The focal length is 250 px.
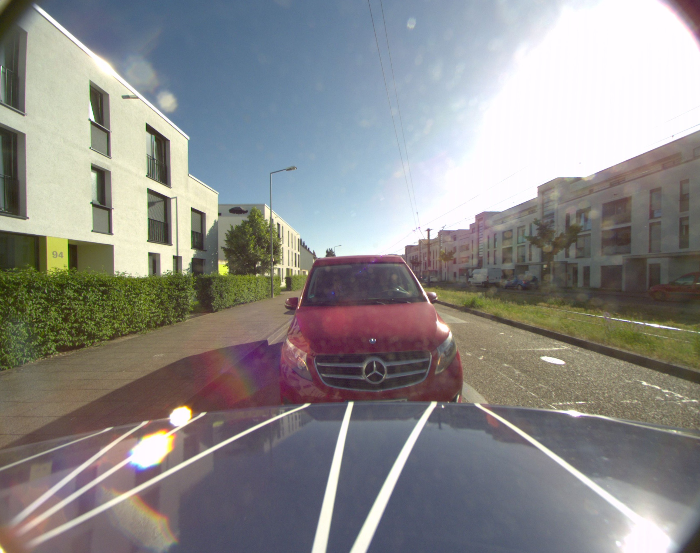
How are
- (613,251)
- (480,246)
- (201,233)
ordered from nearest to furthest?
(201,233), (613,251), (480,246)

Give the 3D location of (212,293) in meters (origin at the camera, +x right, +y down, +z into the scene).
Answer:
(-5.37, 0.57, 9.53)

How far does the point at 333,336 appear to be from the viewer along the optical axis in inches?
96.5

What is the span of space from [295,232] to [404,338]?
4058 cm

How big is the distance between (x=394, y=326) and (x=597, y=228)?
33725 mm

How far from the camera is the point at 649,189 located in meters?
20.7

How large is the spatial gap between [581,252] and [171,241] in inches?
1483

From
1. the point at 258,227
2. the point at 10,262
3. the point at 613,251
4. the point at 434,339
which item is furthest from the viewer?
the point at 613,251

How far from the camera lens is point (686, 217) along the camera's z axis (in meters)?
18.5

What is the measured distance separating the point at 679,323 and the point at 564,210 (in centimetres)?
2699

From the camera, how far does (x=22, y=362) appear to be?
3996 mm

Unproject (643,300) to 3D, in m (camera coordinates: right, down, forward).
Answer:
(18.43, 1.34, 15.50)

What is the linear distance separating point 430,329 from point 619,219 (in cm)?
3243

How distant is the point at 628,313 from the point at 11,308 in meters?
17.6

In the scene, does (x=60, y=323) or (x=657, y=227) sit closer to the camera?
(x=60, y=323)

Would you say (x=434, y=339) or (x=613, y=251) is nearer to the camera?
(x=434, y=339)

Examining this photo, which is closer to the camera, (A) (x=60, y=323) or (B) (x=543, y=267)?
(A) (x=60, y=323)

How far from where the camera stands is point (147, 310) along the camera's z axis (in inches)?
251

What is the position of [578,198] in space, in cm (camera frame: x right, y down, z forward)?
(2489, -886, 2698)

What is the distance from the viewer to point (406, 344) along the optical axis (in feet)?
7.66

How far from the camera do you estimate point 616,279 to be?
2337cm

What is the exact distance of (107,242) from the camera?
9.03 meters

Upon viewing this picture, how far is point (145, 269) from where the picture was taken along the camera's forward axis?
10688 millimetres
